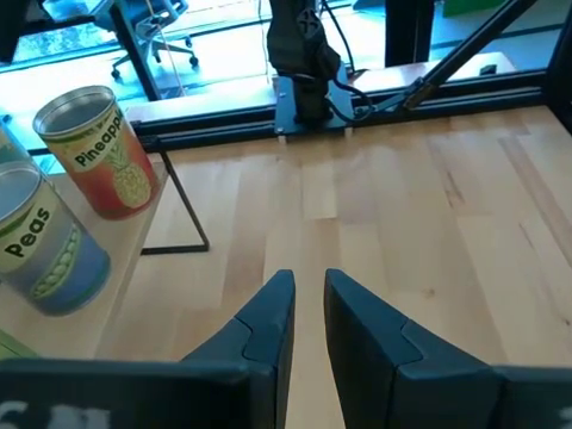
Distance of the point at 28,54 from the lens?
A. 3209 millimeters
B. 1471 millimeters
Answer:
A
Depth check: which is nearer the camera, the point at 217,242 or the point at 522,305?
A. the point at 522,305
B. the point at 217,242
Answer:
A
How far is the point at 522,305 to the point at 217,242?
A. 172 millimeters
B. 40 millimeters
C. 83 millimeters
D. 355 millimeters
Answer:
D
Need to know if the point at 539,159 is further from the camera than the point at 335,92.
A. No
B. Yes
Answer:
A
